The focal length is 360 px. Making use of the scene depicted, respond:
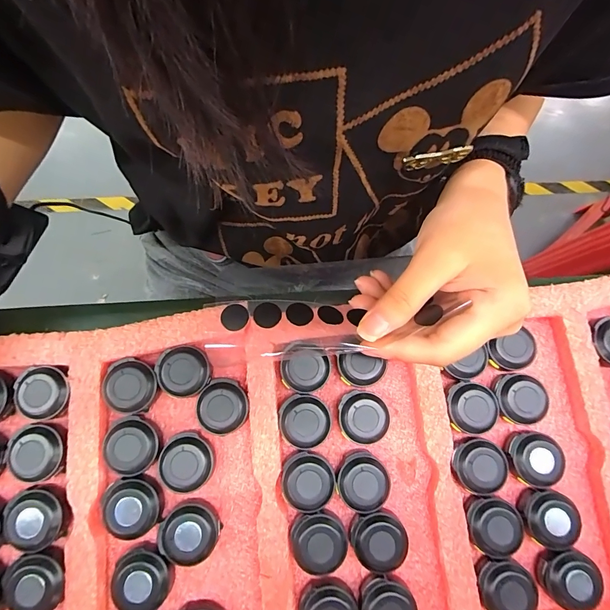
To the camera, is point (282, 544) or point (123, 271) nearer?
point (282, 544)

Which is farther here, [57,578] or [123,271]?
[123,271]

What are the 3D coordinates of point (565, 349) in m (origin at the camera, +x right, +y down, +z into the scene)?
(0.161, 0.028, 0.220)

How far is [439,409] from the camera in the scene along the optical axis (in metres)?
0.205

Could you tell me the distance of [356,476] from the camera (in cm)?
19.4

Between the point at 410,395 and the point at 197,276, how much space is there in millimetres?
279

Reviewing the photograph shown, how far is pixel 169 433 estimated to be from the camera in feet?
0.674

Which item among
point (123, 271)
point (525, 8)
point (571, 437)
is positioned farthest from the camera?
point (123, 271)

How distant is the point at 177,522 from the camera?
18.7 cm

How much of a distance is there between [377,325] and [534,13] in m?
0.135

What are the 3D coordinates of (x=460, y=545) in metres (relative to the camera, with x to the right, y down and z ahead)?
(0.083, 0.129, 0.191)

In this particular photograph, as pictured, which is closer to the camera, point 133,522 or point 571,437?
point 133,522

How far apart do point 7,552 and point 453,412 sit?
25.4 centimetres

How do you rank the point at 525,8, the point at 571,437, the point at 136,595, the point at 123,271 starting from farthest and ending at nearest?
1. the point at 123,271
2. the point at 571,437
3. the point at 136,595
4. the point at 525,8

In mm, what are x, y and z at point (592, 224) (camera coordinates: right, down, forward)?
(771, -216, 952)

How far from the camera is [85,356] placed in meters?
0.200

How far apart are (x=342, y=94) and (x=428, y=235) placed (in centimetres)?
7.3

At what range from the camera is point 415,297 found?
0.543ft

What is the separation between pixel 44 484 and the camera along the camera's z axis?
0.632 ft

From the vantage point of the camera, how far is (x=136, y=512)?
0.604 ft

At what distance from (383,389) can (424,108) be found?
15.0 centimetres

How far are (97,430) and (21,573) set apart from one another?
7.3 centimetres

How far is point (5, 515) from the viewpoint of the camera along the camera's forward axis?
0.600 ft
